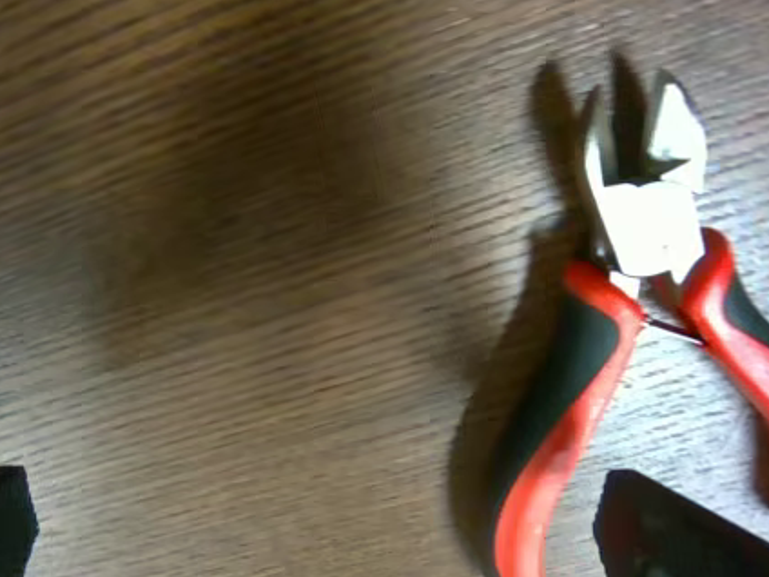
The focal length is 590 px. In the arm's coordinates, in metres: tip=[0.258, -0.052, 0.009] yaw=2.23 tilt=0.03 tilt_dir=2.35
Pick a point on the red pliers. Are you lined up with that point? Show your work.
Red pliers: at (653, 244)
Where the gripper would land: (304, 417)
Error right in the picture ≈ 0.052 m
Error up in the picture ≈ 0.039 m
Picture right, in the arm's axes = (cos(yaw), sin(yaw)) = (cos(2.23), sin(2.23)) = (-0.612, 0.790)
Picture up, in the arm's axes = (-sin(yaw), cos(yaw)) = (-0.790, -0.612)
Move = error right * picture right + error up * picture up = 0.052 * (-0.612, 0.790) + 0.039 * (-0.790, -0.612) = (-0.063, 0.017) m
Goal = tip + move = (0.258, -0.052) + (-0.063, 0.017) = (0.195, -0.035) m
Distance to move = sqrt((-0.063)^2 + 0.017^2) = 0.065 m
Lined up (within 0.02 m)? 0.065 >= 0.02, so no
